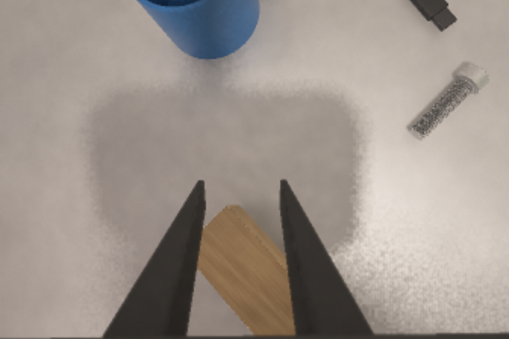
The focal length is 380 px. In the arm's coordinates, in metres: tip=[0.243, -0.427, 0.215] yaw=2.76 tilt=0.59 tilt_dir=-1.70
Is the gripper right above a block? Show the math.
Block: pixel (247, 271)
Going straight down, the gripper lands at: (275, 198)
Offset right in the image ≈ -0.015 m
Offset up in the image ≈ -0.047 m
Image right, in the arm's axes = (cos(yaw), sin(yaw)) = (cos(2.76), sin(2.76)) = (-0.928, 0.372)
Image up, in the arm's axes = (-sin(yaw), cos(yaw)) = (-0.372, -0.928)
Move = offset right · image right + offset up · image up = -0.015 · (-0.928, 0.372) + (-0.047) · (-0.372, -0.928) = (0.031, 0.038) m
New position = tip + move = (0.243, -0.427) + (0.031, 0.038) = (0.274, -0.389) m
Distance to move = √(0.031² + 0.038²) = 0.049 m
Lined up (within 0.02 m)? 0.049 ≥ 0.02, so no
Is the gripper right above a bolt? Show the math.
Bolt: pixel (455, 94)
Going straight down, the gripper lands at: (275, 198)
Offset right in the image ≈ 0.124 m
Offset up in the image ≈ 0.068 m
Image right, in the arm's axes = (cos(yaw), sin(yaw)) = (cos(2.76), sin(2.76)) = (-0.928, 0.372)
Image up, in the arm's axes = (-sin(yaw), cos(yaw)) = (-0.372, -0.928)
Move = offset right · image right + offset up · image up = 0.124 · (-0.928, 0.372) + 0.068 · (-0.372, -0.928) = (-0.140, -0.017) m
New position = tip + move = (0.243, -0.427) + (-0.140, -0.017) = (0.103, -0.444) m
Distance to move = √((-0.140)² + (-0.017)²) = 0.141 m
Lined up (within 0.02 m)? 0.141 ≥ 0.02, so no
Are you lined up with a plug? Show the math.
Plug: pixel (429, 3)
Going straight down, the gripper lands at: (275, 198)
Offset right in the image ≈ 0.113 m
Offset up in the image ≈ 0.137 m
Image right, in the arm's axes = (cos(yaw), sin(yaw)) = (cos(2.76), sin(2.76)) = (-0.928, 0.372)
Image up, in the arm's axes = (-sin(yaw), cos(yaw)) = (-0.372, -0.928)
Move = offset right · image right + offset up · image up = 0.113 · (-0.928, 0.372) + 0.137 · (-0.372, -0.928) = (-0.156, -0.085) m
New position = tip + move = (0.243, -0.427) + (-0.156, -0.085) = (0.087, -0.512) m
Distance to move = √((-0.156)² + (-0.085)²) = 0.178 m
Lined up (within 0.02 m)? 0.178 ≥ 0.02, so no
